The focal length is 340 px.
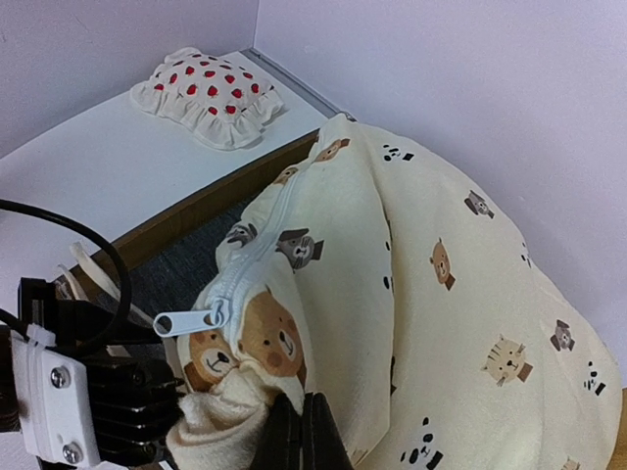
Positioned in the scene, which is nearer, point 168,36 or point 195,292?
point 195,292

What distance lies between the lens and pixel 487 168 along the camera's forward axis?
441mm

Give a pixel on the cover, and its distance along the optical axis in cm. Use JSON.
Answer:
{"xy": [441, 274], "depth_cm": 22.7}

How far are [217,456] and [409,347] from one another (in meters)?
0.158

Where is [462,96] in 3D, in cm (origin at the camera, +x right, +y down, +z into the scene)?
(21.9, -19.5, 41.1)

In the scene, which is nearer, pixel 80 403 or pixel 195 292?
pixel 80 403

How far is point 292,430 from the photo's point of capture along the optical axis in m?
0.073

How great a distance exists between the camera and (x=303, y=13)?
528 millimetres

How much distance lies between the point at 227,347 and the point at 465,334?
7.51 inches

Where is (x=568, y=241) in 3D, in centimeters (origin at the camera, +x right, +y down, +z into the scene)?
(37.8, 0.8, 38.5)

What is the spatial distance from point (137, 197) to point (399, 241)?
1.132ft

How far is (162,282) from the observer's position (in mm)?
278

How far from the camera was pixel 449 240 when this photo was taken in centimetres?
23.7

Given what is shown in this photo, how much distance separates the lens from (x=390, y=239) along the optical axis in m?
0.219

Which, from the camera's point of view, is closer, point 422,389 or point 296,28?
point 422,389

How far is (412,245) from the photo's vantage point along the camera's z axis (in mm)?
226

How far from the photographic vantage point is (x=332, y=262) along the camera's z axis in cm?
19.7

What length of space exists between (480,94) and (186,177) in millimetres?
419
